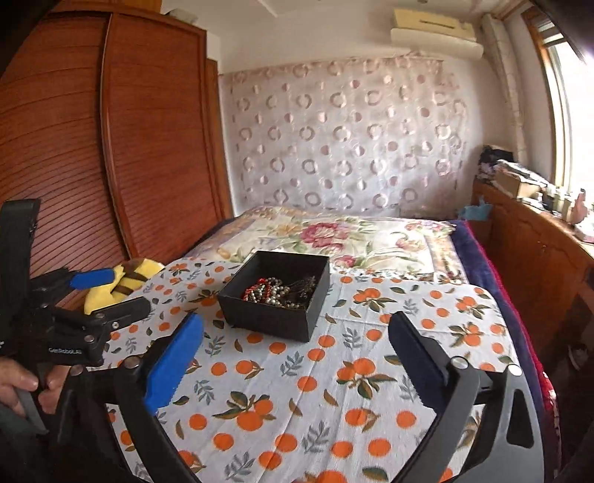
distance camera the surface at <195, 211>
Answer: 123.6 centimetres
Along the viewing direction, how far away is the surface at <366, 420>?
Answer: 17.2 centimetres
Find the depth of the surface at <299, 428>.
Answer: 17.3 centimetres
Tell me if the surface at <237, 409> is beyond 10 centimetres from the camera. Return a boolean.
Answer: True
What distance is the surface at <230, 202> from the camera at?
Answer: 244.7 centimetres
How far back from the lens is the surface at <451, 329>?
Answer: 25.0 centimetres
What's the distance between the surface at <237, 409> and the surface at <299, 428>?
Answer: 6.9 centimetres
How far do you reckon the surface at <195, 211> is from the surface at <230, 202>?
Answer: 125.9 centimetres
